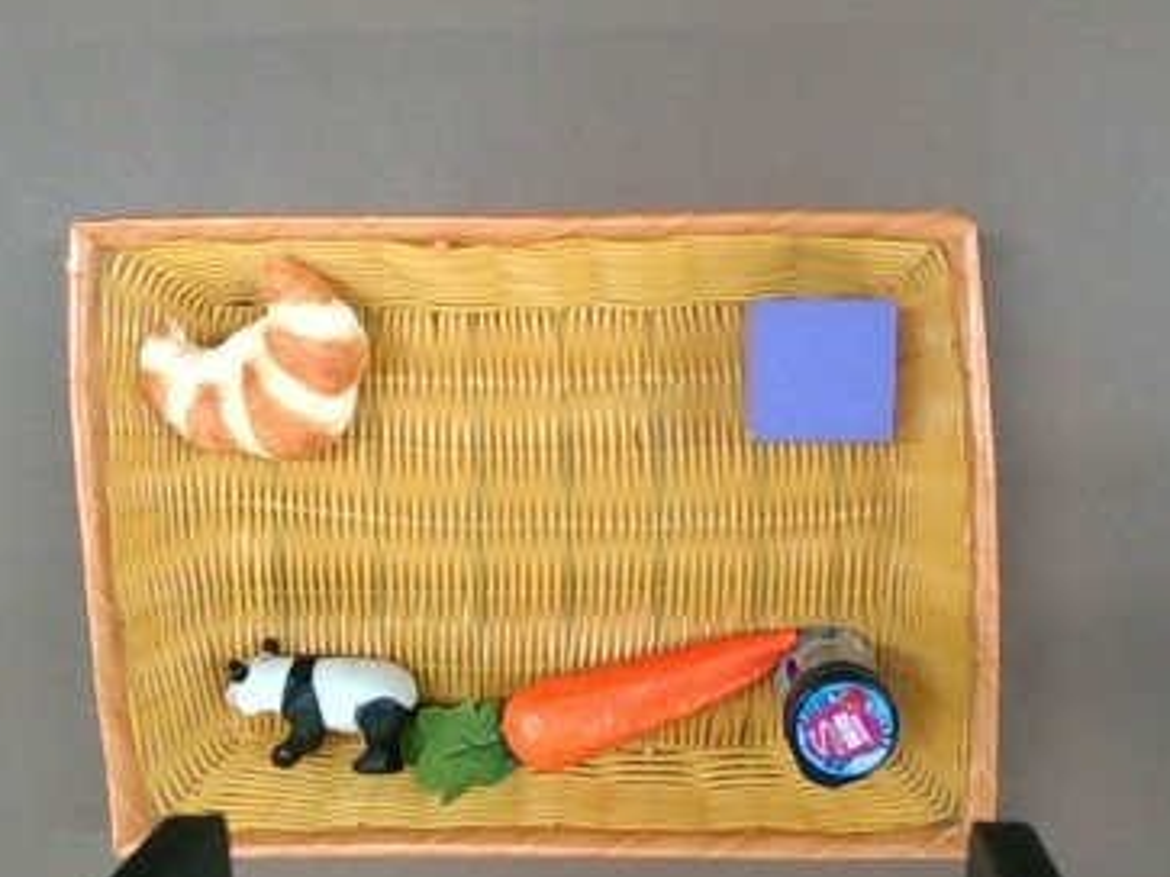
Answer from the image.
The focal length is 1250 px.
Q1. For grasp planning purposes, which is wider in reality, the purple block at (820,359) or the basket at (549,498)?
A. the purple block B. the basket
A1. B

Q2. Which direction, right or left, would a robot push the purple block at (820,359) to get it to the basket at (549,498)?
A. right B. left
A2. B

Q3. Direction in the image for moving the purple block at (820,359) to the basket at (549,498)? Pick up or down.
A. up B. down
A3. B

